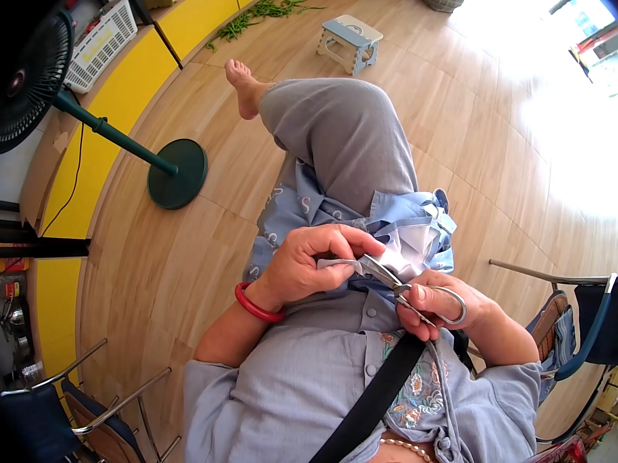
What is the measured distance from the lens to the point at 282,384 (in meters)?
0.191

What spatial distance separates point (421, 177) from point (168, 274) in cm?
112.7

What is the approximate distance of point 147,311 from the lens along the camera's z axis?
0.840 meters

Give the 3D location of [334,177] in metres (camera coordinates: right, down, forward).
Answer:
(0.034, -0.075, 0.318)

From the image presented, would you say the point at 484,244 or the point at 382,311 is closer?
the point at 382,311

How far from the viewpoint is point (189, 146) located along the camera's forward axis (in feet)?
2.787

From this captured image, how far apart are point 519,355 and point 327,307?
11.63 inches

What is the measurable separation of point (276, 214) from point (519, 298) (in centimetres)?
131.6

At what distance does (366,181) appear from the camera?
298 millimetres

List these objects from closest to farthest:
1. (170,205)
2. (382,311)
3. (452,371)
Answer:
(452,371)
(382,311)
(170,205)

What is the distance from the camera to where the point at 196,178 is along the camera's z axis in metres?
0.853

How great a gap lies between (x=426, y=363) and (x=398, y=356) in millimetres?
32

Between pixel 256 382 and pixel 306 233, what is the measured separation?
0.162 metres

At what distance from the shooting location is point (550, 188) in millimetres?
884

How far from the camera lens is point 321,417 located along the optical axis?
159mm

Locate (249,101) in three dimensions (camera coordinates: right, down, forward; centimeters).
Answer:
(-15.4, -32.2, 51.0)

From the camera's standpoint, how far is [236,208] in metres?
0.877

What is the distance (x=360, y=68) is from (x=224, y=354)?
3.757 feet

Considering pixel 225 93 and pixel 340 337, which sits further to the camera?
pixel 225 93

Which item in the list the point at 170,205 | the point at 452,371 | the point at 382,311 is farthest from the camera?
the point at 170,205

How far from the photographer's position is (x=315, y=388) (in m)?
0.183

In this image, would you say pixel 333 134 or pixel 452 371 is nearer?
pixel 452 371

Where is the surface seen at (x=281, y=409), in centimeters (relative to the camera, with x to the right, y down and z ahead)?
(-2.9, 15.7, 16.6)
